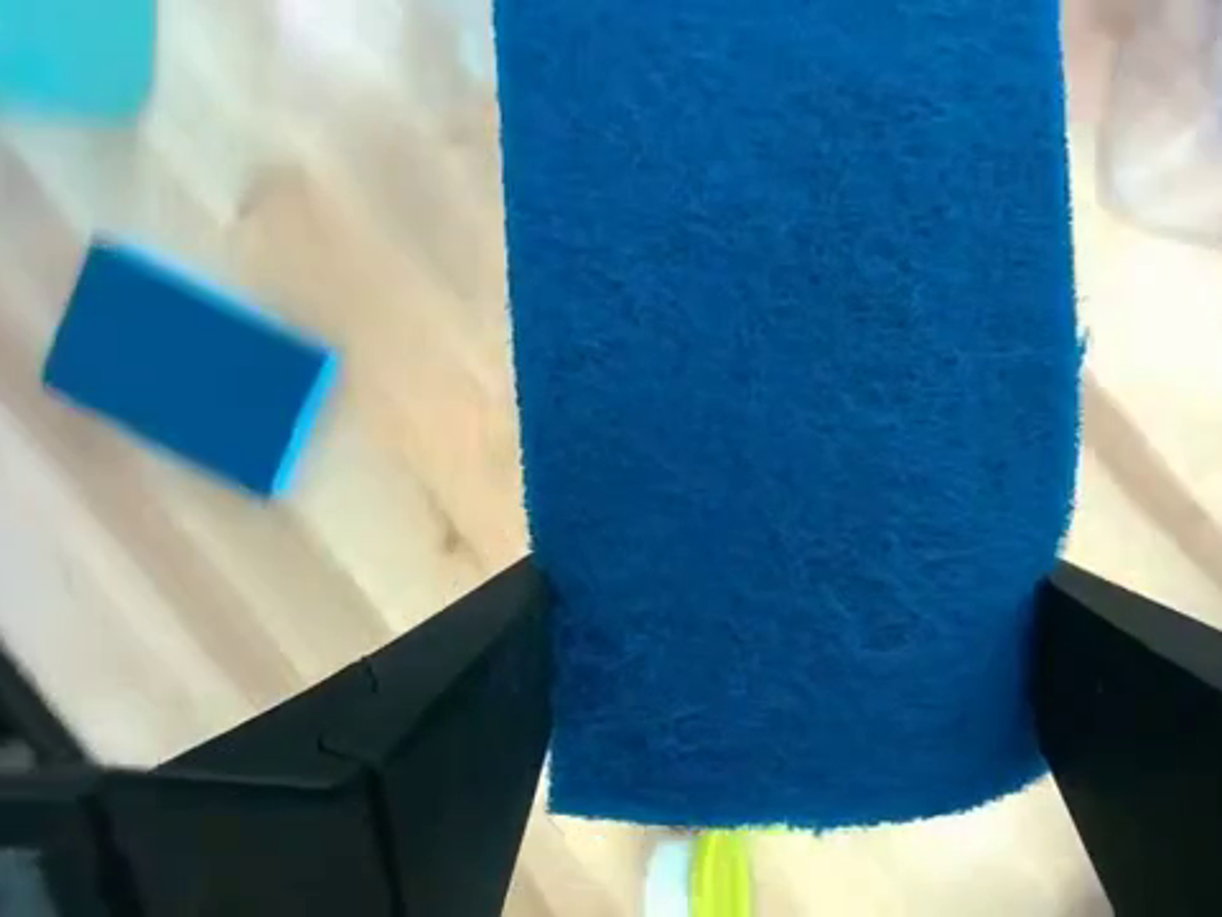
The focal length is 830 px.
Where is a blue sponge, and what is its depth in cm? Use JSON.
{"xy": [787, 161], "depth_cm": 9.2}
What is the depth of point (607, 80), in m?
0.09
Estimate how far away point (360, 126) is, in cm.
32.0
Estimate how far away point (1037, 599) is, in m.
0.10
